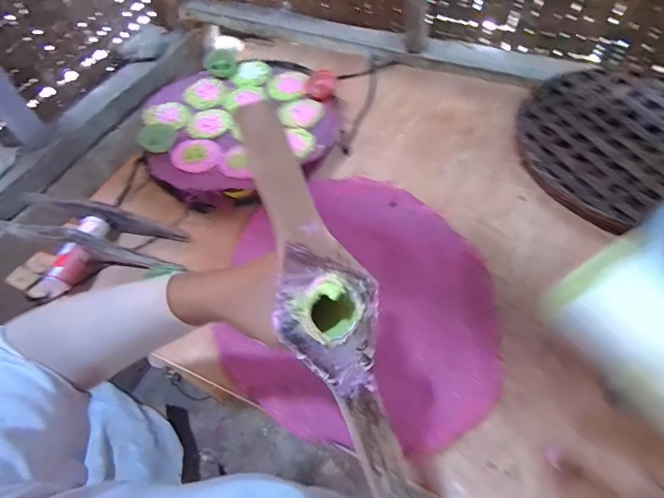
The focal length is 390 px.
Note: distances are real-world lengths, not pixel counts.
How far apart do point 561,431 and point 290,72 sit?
74.0 centimetres

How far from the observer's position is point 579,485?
1.389 ft

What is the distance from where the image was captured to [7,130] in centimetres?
92.7

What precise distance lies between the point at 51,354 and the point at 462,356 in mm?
428

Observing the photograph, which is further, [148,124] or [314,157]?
[148,124]

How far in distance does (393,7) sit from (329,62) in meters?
0.246

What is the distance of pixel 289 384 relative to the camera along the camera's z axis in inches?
18.52

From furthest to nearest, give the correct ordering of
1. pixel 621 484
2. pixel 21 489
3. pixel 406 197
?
pixel 406 197
pixel 621 484
pixel 21 489

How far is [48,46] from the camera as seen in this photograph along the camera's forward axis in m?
0.949

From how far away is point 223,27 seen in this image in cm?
122.5

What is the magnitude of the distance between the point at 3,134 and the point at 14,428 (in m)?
0.971

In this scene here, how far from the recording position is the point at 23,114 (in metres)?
0.938

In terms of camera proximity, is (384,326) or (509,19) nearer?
(384,326)

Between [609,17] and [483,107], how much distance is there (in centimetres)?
33.1

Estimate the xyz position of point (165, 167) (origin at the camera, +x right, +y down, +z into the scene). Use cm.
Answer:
(-28.1, -13.8, 65.3)

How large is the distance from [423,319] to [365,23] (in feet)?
2.860

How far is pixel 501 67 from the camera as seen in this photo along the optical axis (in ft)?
2.940

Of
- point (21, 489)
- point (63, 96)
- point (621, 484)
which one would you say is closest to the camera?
point (21, 489)

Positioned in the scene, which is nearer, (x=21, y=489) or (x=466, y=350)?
(x=21, y=489)

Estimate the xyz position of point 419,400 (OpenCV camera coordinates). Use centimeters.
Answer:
(10.3, 17.8, 45.7)

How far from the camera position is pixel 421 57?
913 millimetres

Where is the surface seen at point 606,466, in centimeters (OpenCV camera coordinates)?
(30.2, 23.9, 42.5)

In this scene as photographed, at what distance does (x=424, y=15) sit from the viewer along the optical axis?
91.3 centimetres
